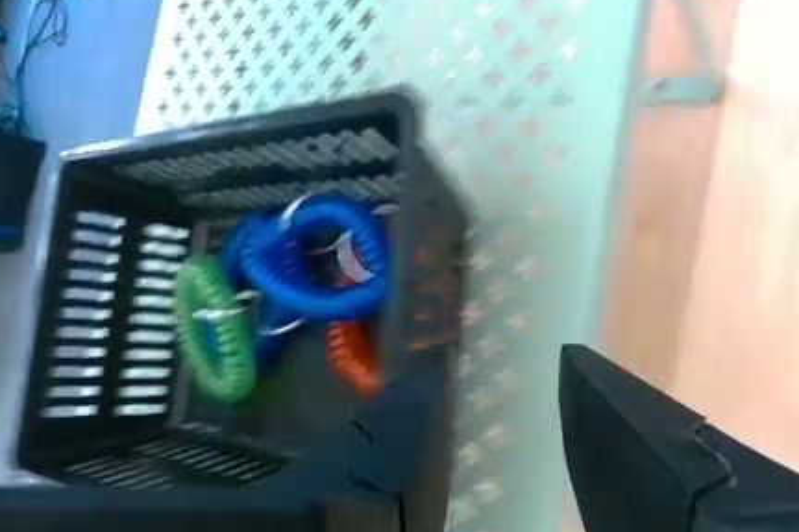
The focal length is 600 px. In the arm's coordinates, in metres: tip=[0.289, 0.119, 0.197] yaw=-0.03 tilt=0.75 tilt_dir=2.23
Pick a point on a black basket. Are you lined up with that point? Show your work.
Black basket: at (111, 300)
Spot straight below the gripper: (695, 384)
Gap right in the image ≈ -0.181 m
Gap up in the image ≈ 0.033 m
Image right, in the arm's axes = (cos(yaw), sin(yaw)) = (cos(-0.03), sin(-0.03)) = (1.000, -0.030)
Image up, in the arm's axes = (-sin(yaw), cos(yaw)) = (0.030, 1.000)
Move = gap right × image right + gap up × image up = -0.181 × (1.000, -0.030) + 0.033 × (0.030, 1.000) = (-0.180, 0.038) m
Target = tip + move = (0.289, 0.119) + (-0.180, 0.038) = (0.109, 0.157) m
Distance to move = √((-0.180)² + 0.038²) = 0.184 m
Lined up (within 0.02 m)? 0.184 ≥ 0.02, so no
